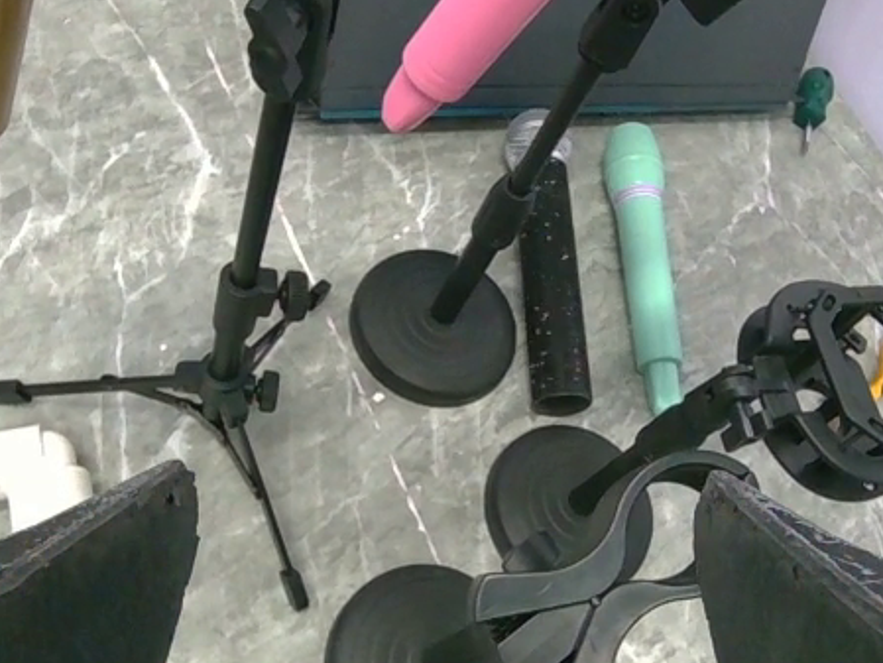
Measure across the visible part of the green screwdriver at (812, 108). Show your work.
True span ≈ 8.0 cm
Edge pixels: (808, 151), (817, 66)
Span in pixels = √((817 - 808)² + (151 - 66)²) = 85 px
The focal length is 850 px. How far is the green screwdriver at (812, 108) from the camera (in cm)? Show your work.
Depth = focal length · true span / span in pixels = 850 · 8.0 / 85 = 80.0 cm
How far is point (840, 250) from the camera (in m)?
0.739
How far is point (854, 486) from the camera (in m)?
0.380
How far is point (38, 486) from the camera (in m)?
0.402
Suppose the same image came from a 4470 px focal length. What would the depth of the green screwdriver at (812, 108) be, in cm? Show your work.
Depth = focal length · true span / span in pixels = 4470 · 8.0 / 85 = 420.7 cm
